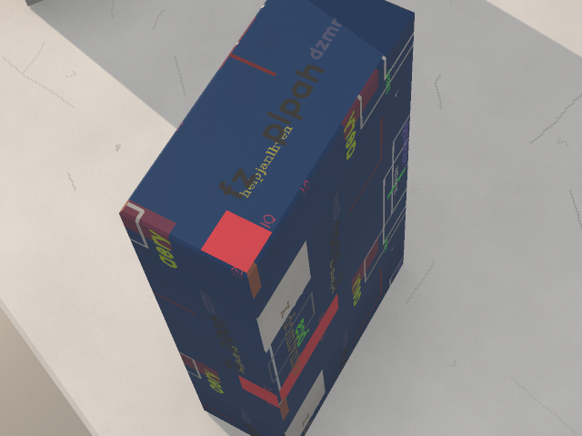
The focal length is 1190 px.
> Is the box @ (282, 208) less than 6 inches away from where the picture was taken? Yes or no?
No.
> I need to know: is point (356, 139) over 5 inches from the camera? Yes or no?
Yes.
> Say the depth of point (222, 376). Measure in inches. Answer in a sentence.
The photo places point (222, 376) at a depth of 15.2 inches.
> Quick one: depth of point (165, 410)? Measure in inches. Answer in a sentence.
From the viewpoint of this photo, point (165, 410) is 17.6 inches away.
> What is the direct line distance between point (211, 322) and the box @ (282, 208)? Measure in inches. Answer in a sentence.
The distance separating point (211, 322) and the box @ (282, 208) is roughly 2.3 inches.
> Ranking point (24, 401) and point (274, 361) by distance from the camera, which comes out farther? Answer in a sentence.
Measured from the camera, the farther of point (24, 401) and point (274, 361) is point (24, 401).
